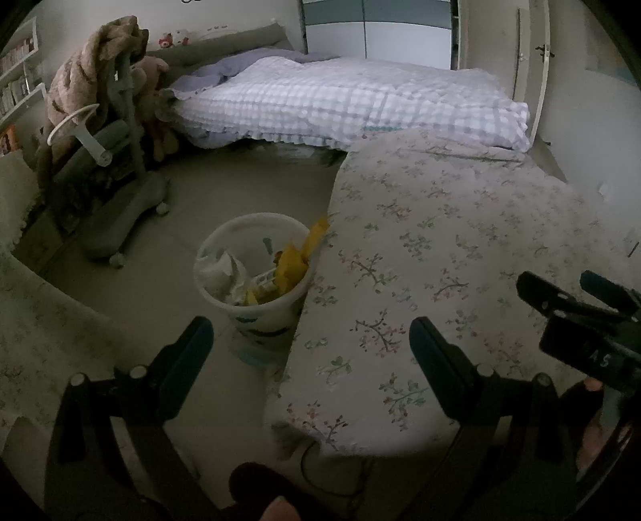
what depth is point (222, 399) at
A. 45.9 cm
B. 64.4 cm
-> A. 45.9 cm
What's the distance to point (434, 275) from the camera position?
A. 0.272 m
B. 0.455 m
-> A. 0.272 m
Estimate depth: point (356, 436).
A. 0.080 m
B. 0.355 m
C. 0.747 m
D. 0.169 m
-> D. 0.169 m
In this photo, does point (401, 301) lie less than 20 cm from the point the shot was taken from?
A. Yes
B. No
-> B. No
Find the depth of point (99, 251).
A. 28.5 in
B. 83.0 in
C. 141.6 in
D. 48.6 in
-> A. 28.5 in
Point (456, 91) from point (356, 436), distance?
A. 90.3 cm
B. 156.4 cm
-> A. 90.3 cm
